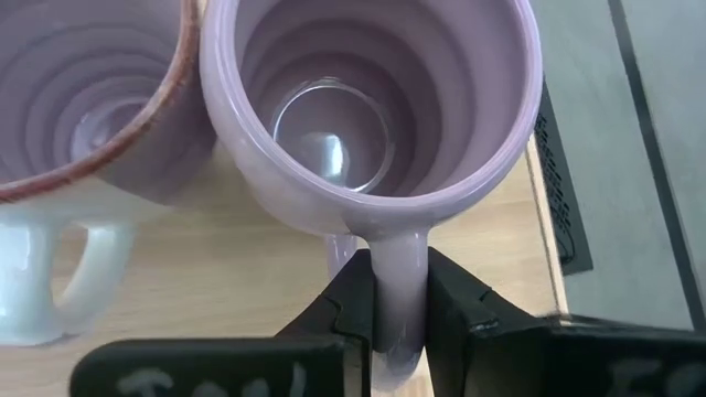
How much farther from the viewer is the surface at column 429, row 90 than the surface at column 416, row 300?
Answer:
The range offset of the surface at column 429, row 90 beyond the surface at column 416, row 300 is 5.0cm.
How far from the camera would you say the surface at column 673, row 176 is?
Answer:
From the viewpoint of this photo, the surface at column 673, row 176 is 146.8cm away.
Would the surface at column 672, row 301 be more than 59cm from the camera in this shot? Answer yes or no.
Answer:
Yes
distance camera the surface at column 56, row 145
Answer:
The distance from the camera to the surface at column 56, row 145 comes out to 14.3cm.
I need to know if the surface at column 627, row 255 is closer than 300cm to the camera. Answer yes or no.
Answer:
Yes
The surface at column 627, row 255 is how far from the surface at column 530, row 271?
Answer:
The actual distance between the surface at column 530, row 271 and the surface at column 627, row 255 is close to 147.6cm.
